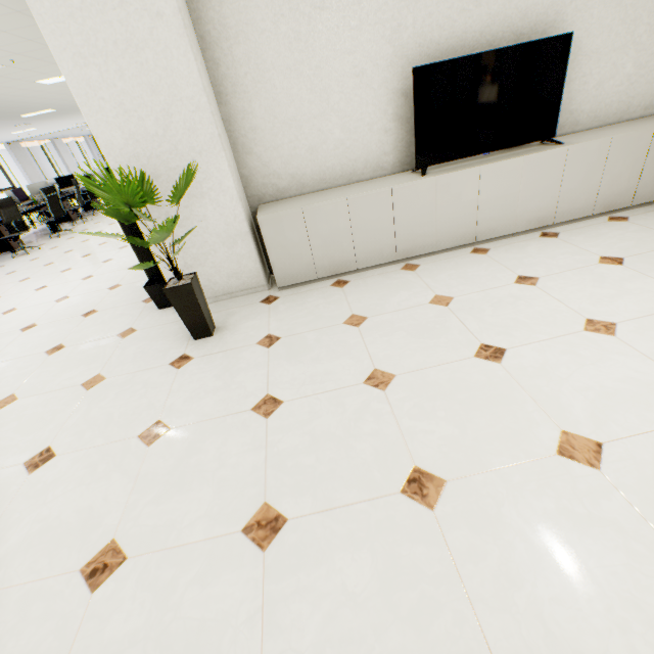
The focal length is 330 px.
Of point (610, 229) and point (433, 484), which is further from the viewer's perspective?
point (610, 229)

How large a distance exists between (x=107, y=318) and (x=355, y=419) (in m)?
3.32

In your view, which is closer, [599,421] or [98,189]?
[599,421]

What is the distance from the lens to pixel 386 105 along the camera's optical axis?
318 cm

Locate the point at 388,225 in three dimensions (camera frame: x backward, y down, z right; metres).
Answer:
(-3.28, -1.02, 0.62)

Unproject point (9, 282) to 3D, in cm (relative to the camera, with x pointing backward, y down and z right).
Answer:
(-586, -80, -569)

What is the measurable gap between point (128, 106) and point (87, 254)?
16.6 feet

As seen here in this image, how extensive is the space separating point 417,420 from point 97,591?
166 cm

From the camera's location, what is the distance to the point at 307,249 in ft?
10.8

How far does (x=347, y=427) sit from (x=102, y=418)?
5.84 ft

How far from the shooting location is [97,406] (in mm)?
2455

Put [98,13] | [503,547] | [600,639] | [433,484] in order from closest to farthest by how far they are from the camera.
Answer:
[600,639]
[503,547]
[433,484]
[98,13]

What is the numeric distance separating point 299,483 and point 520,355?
1.56 m

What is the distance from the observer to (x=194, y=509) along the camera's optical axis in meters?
1.63

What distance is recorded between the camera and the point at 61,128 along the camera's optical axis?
15109mm

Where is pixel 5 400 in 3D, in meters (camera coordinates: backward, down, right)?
(-2.75, 0.61, -2.70)

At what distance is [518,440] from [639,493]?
1.46ft

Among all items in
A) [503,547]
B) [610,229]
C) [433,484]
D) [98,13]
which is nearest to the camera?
[503,547]

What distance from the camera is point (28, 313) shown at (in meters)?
4.39

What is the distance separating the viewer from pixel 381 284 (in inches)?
126

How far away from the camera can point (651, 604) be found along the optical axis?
1.06 meters

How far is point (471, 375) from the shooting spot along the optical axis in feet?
6.63
